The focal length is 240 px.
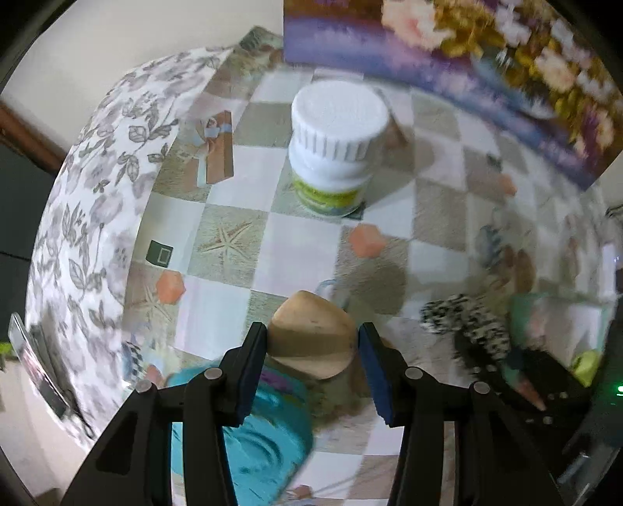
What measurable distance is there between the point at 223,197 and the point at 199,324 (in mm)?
113

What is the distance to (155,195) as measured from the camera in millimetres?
183

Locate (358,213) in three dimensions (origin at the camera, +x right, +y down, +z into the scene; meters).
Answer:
(0.040, -0.046, 0.196)

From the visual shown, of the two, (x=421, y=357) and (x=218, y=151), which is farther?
(x=218, y=151)

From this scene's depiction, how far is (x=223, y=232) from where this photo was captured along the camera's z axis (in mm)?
194

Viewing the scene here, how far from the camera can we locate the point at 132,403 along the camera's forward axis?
2.07 inches

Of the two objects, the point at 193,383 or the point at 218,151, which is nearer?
the point at 193,383

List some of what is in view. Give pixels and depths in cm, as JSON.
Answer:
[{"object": "desk", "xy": [272, 253], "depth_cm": 19.1}, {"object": "beige sponge", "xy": [311, 334], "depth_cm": 11.4}]

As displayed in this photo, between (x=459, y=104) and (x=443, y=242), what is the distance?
8.40 inches

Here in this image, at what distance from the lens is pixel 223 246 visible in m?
0.19

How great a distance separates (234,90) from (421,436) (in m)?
0.33

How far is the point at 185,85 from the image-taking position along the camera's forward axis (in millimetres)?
228

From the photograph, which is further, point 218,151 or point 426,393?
point 218,151

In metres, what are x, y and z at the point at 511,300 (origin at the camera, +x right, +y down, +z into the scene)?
(0.208, 0.034, 0.182)

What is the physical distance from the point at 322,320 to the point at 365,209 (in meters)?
0.12

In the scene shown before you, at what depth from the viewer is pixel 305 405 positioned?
129mm

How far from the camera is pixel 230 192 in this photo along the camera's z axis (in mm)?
199

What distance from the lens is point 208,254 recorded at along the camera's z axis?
19.1 cm
